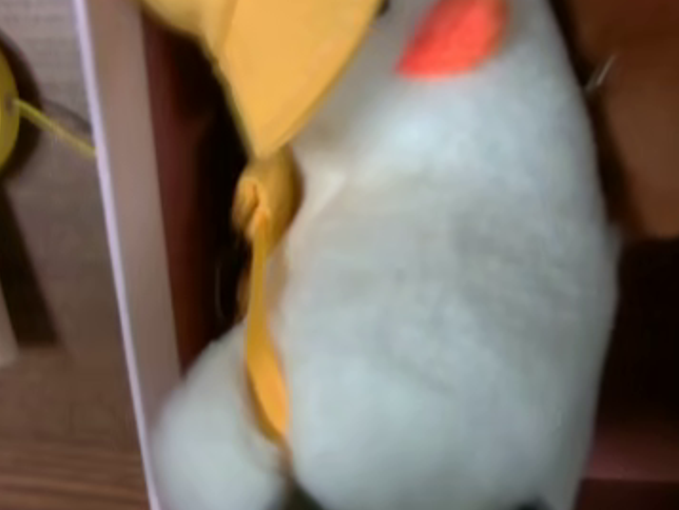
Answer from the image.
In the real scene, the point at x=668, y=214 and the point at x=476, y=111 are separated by 9 centimetres, point to point.
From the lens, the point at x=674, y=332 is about 17 centimetres away.
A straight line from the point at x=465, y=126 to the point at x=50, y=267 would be 15 centimetres long.
